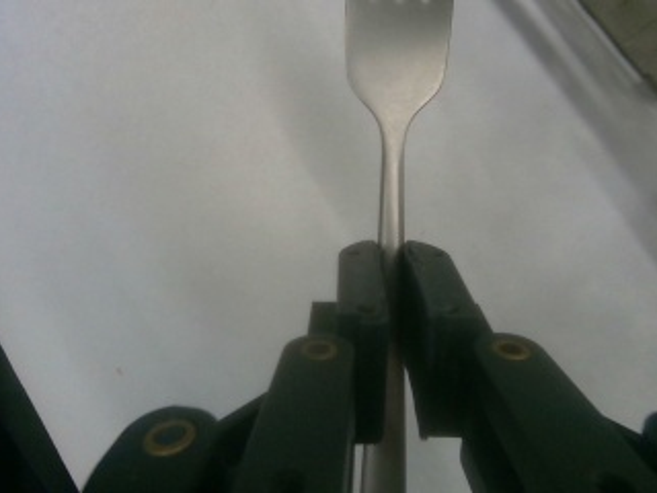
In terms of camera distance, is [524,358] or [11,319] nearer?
[524,358]

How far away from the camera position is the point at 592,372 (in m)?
0.147

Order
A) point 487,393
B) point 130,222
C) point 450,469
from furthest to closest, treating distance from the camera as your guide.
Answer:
point 130,222
point 450,469
point 487,393

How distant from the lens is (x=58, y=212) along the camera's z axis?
0.572 feet

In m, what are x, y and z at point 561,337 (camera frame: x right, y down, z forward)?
(0.080, 0.032, 0.149)

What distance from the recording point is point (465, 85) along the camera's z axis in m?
0.160

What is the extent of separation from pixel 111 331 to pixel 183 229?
0.151 feet

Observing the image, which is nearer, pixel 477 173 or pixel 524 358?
pixel 524 358

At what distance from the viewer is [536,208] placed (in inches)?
6.06

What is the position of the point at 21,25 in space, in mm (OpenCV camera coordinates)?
(-122, -88, 183)

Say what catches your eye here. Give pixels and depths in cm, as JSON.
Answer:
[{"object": "fork", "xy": [397, 62], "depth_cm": 8.3}]

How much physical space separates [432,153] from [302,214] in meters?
0.052

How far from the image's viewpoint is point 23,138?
179mm

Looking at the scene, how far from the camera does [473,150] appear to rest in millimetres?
158

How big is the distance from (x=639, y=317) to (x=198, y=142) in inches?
6.67

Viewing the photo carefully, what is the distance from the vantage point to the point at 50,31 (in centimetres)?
18.1

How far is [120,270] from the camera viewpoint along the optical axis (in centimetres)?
17.0

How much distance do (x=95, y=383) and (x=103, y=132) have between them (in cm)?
9.4
